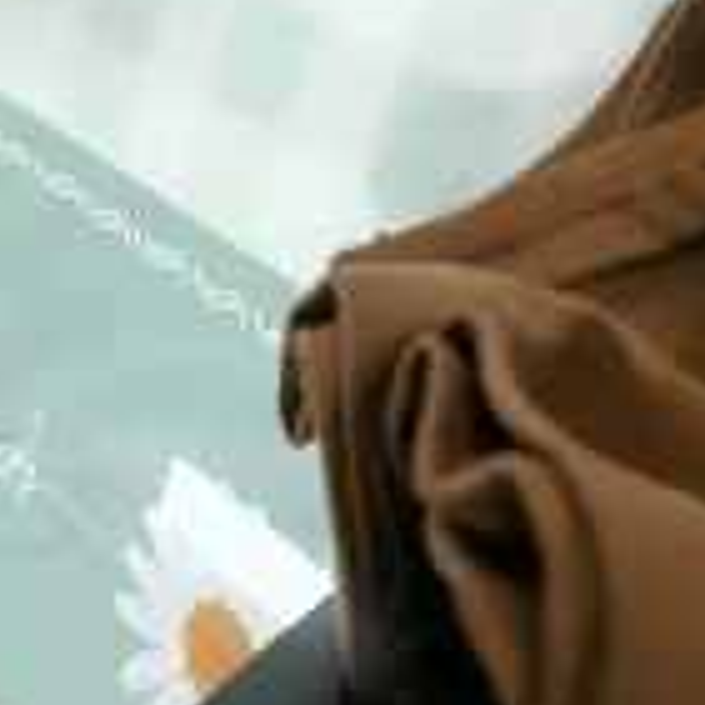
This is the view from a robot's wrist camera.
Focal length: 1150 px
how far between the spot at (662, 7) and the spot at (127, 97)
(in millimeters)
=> That's roughly 227 millimeters.
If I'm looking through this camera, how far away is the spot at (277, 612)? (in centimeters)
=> Maybe 39.9 centimeters.
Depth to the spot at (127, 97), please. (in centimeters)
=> I'd estimate 44.9 centimeters.
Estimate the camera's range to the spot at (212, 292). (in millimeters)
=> Looks like 418 millimeters.
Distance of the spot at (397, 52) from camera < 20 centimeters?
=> no
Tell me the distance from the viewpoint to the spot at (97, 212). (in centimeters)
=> It's about 46.5 centimeters away.
